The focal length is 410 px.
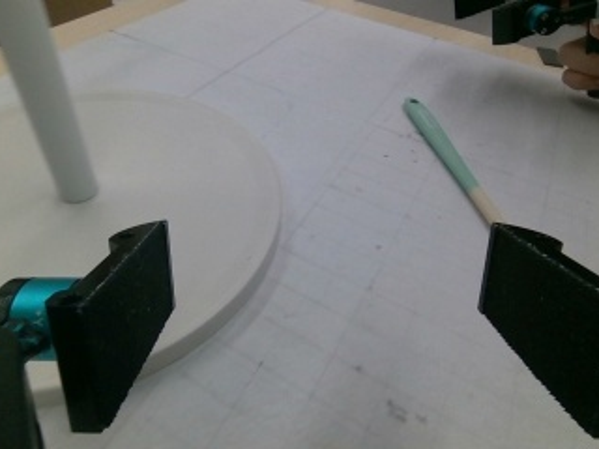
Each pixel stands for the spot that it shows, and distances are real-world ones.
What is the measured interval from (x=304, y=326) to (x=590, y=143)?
0.280 m

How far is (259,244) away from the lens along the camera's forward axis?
7.64 inches

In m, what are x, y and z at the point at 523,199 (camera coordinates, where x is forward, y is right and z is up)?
(0.260, 0.141, 0.016)

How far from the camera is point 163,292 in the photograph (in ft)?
0.304

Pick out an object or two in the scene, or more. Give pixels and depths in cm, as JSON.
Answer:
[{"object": "brush handle", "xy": [440, 154], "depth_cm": 27.7}]

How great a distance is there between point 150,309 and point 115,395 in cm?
1.9

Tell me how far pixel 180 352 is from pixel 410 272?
0.117 metres

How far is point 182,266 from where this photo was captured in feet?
0.590

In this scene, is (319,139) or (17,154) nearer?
(17,154)

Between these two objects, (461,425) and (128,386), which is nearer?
(128,386)

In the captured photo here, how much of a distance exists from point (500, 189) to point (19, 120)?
0.302 m

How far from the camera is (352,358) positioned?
0.172m

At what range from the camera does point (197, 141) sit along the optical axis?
24.5cm

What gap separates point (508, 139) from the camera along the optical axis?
0.308 meters

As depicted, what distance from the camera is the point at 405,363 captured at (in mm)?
173

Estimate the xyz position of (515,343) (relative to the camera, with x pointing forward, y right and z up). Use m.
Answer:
(0.089, 0.047, -0.026)

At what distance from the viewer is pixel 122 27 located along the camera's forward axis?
1.242ft

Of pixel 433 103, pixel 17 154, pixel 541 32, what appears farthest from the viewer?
pixel 433 103
